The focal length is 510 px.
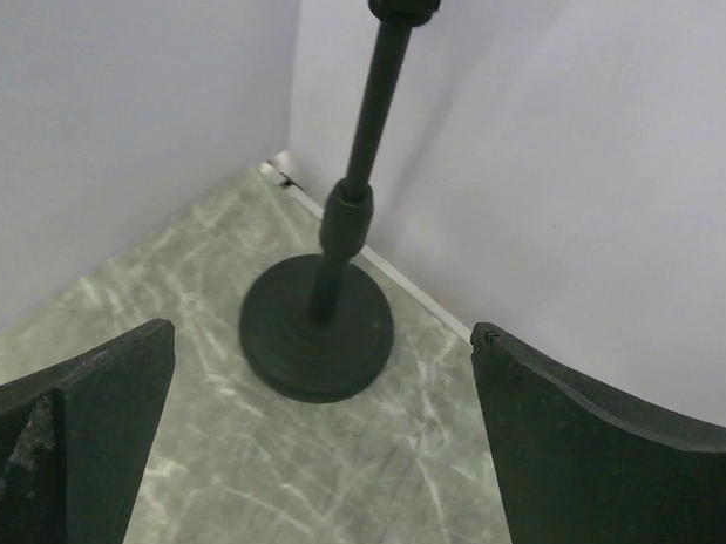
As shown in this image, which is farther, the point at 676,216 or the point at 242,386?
the point at 242,386

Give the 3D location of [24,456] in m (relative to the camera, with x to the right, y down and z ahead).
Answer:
(-0.054, 0.029, 0.078)

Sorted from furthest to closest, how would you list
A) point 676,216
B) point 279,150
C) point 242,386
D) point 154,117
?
point 279,150
point 242,386
point 154,117
point 676,216

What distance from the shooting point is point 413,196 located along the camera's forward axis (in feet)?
1.265

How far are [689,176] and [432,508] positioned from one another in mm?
234

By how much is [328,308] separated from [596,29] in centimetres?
21.1

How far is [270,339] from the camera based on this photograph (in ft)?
1.111

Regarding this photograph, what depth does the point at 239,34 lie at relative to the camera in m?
0.318

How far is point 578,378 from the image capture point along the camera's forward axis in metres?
0.102

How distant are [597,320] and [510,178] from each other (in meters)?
0.113

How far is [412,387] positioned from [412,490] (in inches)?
2.64

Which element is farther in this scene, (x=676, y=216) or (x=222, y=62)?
(x=222, y=62)

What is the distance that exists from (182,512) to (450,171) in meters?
0.270

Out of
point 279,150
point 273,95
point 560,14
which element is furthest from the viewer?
point 279,150

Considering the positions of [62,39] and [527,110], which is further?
[527,110]

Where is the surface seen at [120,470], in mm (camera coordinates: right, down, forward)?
(-55, 45, 111)

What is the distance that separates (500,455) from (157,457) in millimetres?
244

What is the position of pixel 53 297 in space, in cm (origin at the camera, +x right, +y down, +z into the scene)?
(-21.2, 1.7, 33.7)

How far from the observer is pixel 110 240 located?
1.144 feet

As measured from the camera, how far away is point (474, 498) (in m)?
0.325

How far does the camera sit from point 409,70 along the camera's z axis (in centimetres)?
31.8

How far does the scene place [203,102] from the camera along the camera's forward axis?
1.091ft

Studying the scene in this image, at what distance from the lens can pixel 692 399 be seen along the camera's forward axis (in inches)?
13.06
